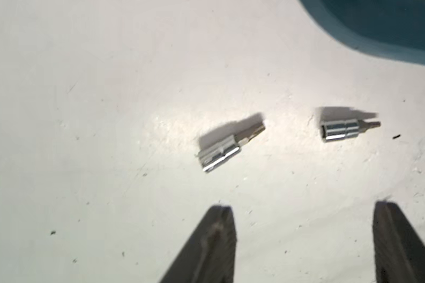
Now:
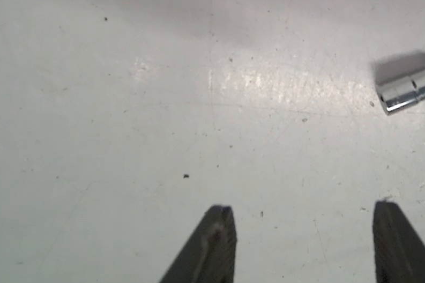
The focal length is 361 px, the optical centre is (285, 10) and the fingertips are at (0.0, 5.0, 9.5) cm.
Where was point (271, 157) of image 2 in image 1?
[123, 207]
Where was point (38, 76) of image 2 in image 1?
out of view
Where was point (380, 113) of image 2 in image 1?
[204, 162]
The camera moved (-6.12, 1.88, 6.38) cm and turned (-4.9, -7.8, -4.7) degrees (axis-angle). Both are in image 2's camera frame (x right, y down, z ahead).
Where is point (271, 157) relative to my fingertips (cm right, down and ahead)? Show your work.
In image 1: (123, 207)
Lens distortion: small
Corrected for the turn = (123, 207) rotated by (4.9, 7.8, 4.7) degrees = (171, 149)
Shift in x = 171 − 271 = -100 px
Pixels from centre = 171 − 285 = -114 px
Depth = (focal length × move right − pixels from centre × move ahead) / shift = (361 × (-6.12) − (-114) × 6.38) / (-100) = (-2209.32 − (-727.32)) / (-100) = -1482 / (-100) = 14.8 cm
Right of the camera ≈ -0.5 cm
Down from the camera ≈ 5.6 cm
From the fingertips = (right, down, depth) − fingertips = (-0.5, 5.6, 14.8) − (0.0, 5.0, 9.5) = (-0.5, 0.6, 5.3) cm
Between the fingers? no
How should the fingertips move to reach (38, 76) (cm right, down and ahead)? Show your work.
In image 1: out of view, so can't triangulate
Depth by eye ≈ 12.7 cm
Right of the camera = (x − centre x) × depth / focal length = (38 − 285) × 12.7 / 361 = -8.7 cm
Down from the camera = (y − centre y) × depth / focal length = (76 − 10) × 12.7 / 361 = 2.3 cm
From the fingertips = (right, down, depth) − fingertips = (-8.7, 2.3, 12.7) − (0.0, 5.0, 9.5) = (-8.7, -2.7, 3.2) cm
Between the fingers? no
